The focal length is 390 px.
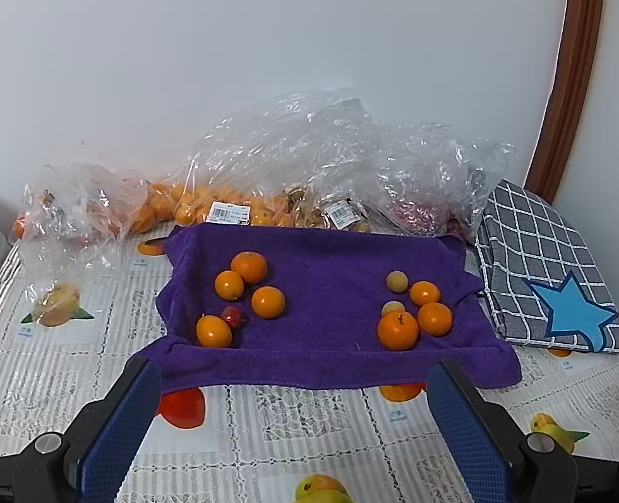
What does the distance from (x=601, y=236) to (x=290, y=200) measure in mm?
601

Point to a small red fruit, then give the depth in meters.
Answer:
[232,316], 0.376 meters

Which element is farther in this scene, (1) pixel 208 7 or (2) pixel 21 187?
(2) pixel 21 187

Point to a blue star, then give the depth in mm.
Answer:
[576,315], 442 mm

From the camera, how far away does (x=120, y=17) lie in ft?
1.421

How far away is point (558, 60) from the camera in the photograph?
23.85 inches

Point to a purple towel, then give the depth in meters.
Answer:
[326,326], 0.406 meters

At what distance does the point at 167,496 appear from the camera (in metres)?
0.235

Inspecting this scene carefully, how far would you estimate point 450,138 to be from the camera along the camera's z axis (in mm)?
492

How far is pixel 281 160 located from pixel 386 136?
15.8cm

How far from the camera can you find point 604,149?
574mm

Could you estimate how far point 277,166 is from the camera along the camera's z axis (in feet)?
1.853

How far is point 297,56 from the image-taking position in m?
0.533

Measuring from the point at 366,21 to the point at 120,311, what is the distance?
52.9cm

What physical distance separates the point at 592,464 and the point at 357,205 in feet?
1.629

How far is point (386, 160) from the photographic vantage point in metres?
0.566

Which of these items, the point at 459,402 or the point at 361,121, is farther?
the point at 361,121

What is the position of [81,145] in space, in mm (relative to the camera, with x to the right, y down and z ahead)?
(-360, -170, 524)

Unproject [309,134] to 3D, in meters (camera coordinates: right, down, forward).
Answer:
(0.001, -0.176, 0.567)

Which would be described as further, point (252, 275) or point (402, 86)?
point (402, 86)
